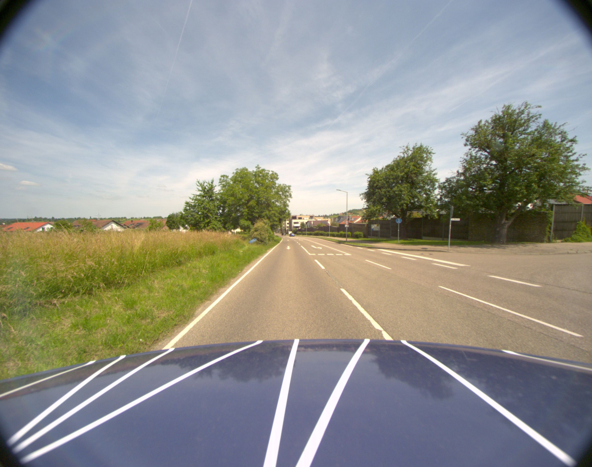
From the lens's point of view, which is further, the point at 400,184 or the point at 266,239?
the point at 400,184

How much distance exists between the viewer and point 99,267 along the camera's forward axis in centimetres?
443

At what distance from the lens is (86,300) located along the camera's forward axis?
4052mm

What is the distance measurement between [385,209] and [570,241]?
1541 centimetres

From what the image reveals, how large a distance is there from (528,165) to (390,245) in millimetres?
11777

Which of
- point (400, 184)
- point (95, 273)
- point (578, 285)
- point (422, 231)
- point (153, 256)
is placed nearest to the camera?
point (95, 273)

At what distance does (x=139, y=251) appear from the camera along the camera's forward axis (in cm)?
553

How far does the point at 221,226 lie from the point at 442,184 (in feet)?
85.7

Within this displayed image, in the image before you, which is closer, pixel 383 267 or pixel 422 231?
pixel 383 267

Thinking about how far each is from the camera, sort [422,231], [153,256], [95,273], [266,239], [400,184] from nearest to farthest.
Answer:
[95,273], [153,256], [266,239], [400,184], [422,231]

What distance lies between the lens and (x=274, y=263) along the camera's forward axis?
37.2 ft

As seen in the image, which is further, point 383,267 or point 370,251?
point 370,251

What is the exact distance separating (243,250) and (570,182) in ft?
74.3

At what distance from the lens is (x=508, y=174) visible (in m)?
17.1

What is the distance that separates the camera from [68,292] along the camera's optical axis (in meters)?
3.73

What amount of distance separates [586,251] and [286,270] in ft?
67.7

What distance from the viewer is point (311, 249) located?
19.9 metres

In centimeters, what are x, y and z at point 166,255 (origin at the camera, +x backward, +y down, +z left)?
(-680, 64, 428)

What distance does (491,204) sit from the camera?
1696cm

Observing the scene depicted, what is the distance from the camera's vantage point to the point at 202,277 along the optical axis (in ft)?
23.4

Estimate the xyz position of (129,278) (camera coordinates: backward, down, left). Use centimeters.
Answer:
(-516, 105, 415)

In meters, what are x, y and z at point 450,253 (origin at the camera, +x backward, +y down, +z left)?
(-15.72, 1.33, -11.56)

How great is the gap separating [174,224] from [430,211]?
3515cm
